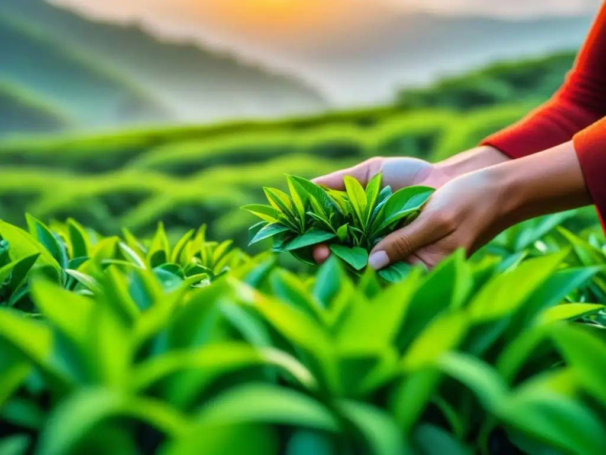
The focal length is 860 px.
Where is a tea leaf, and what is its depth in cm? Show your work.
Pixel: (267, 408)
Endpoints: (203, 407), (337, 419)
Apparent size = √((337 - 203)² + (419 - 407)²) = 135 px
True size ≈ 7.6 cm
Depth = focal length × true size / apparent size = 860 × 7.6 / 135 = 48.4 cm
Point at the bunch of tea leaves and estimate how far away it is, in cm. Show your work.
Pixel: (337, 219)
Endpoints: (250, 228), (417, 215)
Apparent size = √((417 - 250)² + (228 - 215)²) = 168 px
True size ≈ 14.8 cm
Depth = focal length × true size / apparent size = 860 × 14.8 / 168 = 75.8 cm
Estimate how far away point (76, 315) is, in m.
0.550
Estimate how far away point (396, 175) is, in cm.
94.6
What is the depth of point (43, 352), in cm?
53.4
